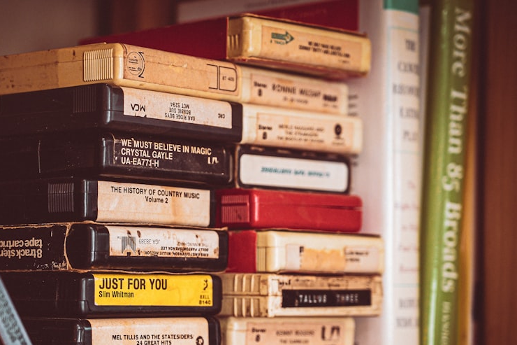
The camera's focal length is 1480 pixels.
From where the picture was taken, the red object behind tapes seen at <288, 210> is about 100.3 cm away.
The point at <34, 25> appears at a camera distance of 114.3 cm.
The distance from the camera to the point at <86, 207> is 89.5 cm.
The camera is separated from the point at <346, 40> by 102.7 cm.
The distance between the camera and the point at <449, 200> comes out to 108.0 cm.
